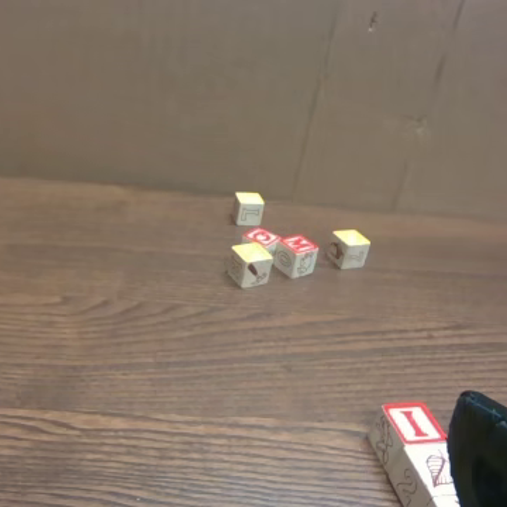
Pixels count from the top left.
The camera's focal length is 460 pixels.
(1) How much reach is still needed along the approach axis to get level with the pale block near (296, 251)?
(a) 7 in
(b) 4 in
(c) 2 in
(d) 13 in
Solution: d
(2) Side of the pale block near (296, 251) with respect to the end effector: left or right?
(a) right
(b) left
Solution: a
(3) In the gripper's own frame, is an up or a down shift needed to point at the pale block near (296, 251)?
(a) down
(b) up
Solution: a
